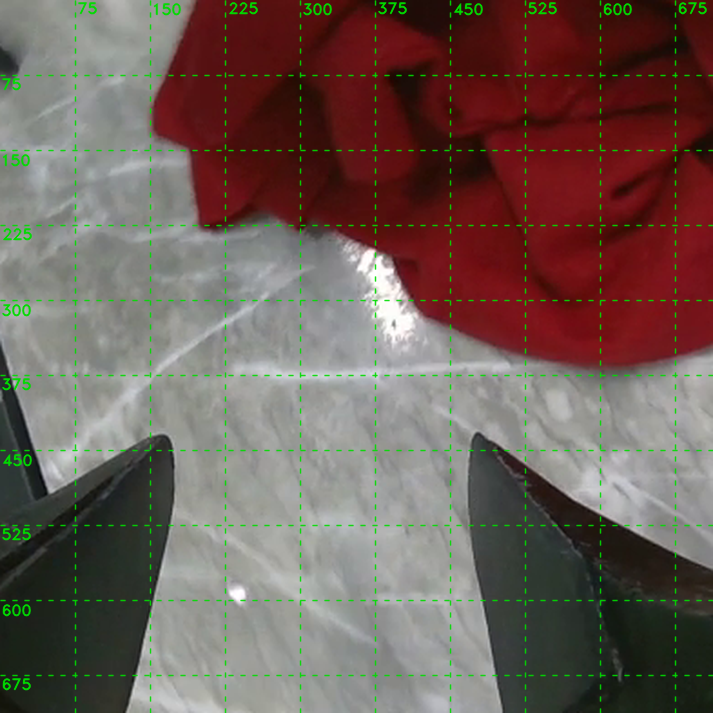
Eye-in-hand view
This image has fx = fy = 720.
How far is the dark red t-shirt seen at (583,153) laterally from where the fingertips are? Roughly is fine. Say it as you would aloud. right sixty-seven millimetres
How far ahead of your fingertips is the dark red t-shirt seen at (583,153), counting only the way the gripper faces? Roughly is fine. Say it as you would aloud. seventy-nine millimetres
